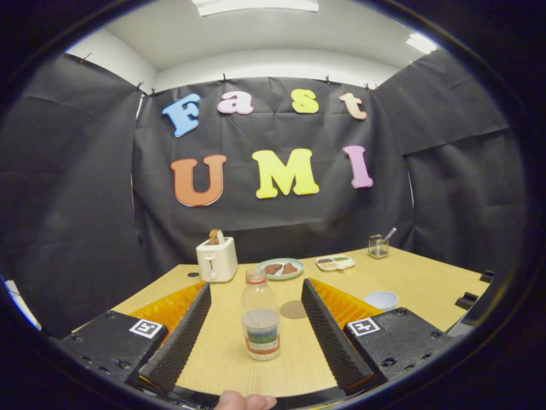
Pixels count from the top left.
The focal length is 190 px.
Prompt: Locate the round coaster and estimate the distance from the camera (centimetres). Don't guess: give 'absent' if it isn't shown.
Response: (293, 310), 42.4 cm

Prompt: Give the pixel coordinates of a bottle. Don't guess: give 'absent' if it isn't shown.
Response: (261, 316)

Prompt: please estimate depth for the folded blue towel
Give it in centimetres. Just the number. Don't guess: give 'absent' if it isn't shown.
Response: absent

Prompt: At which pixel can you see any cup, and how far away, in centimetres? Don't guess: give 'absent' if it isn't shown.
Response: (381, 299), 29.9 cm

